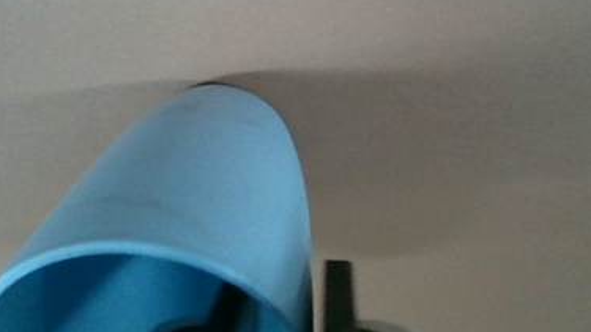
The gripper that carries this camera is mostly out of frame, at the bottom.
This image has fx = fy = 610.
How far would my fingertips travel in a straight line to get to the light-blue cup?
5.3 centimeters
